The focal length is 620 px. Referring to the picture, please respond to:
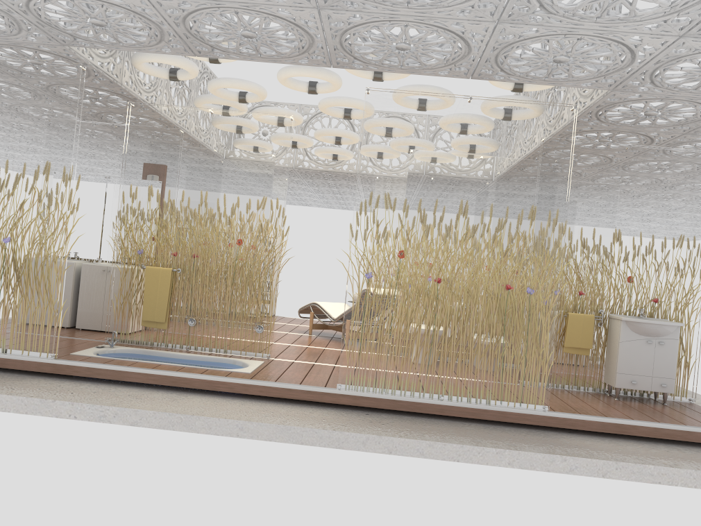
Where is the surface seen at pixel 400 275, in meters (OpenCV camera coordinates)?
(0.42, 0.10, 5.25)

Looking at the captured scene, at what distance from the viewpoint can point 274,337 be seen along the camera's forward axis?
8406 mm

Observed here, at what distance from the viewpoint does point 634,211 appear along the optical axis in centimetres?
639

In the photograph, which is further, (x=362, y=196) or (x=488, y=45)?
(x=362, y=196)

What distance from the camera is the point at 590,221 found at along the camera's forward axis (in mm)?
6404

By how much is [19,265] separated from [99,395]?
4.71 feet

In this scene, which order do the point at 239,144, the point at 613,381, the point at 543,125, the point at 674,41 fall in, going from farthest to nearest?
the point at 239,144
the point at 613,381
the point at 543,125
the point at 674,41

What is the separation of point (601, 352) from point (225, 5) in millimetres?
4887

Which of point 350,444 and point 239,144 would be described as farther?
point 239,144

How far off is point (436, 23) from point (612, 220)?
3250mm

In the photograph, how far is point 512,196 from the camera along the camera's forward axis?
521cm

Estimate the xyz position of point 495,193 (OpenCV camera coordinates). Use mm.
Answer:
(1232, -585, 5216)

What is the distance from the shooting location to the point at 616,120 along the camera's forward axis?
6.22 meters

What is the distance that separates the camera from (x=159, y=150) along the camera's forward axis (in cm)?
663

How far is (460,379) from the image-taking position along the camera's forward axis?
5.21 meters

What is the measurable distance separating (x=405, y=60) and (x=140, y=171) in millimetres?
3119

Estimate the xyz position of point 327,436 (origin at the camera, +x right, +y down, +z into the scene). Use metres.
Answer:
(-0.17, 1.29, 4.58)

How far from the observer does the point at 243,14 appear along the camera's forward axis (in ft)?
14.5

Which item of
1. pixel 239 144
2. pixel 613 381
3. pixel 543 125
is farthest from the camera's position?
pixel 239 144

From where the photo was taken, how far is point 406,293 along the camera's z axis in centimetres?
524

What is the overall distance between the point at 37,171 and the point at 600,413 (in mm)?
5350

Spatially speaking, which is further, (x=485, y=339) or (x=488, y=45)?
(x=485, y=339)

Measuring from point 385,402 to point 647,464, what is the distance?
204 centimetres
